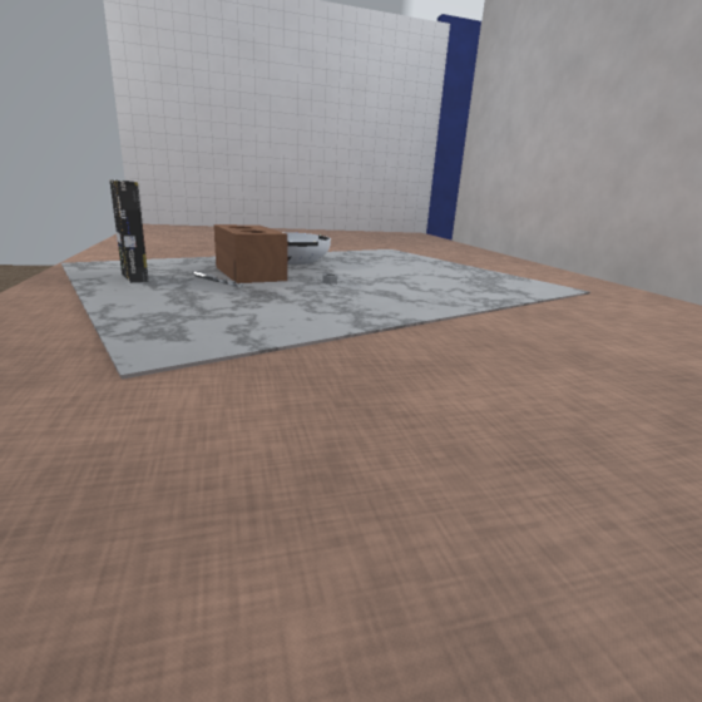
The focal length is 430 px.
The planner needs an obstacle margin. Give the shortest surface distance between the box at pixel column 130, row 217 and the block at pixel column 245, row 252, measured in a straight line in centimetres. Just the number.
8.1

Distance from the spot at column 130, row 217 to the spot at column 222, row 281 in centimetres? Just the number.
10.0

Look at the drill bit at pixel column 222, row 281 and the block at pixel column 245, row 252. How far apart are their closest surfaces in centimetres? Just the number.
0.7

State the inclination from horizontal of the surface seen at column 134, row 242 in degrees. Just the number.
90

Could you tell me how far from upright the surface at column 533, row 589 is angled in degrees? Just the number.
90

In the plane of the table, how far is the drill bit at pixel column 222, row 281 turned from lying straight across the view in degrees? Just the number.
36

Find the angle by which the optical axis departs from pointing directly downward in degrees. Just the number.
69

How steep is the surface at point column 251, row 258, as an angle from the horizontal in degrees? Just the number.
90

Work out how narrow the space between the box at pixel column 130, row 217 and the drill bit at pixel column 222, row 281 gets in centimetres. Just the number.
4.7

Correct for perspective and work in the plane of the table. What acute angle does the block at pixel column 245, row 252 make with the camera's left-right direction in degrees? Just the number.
61

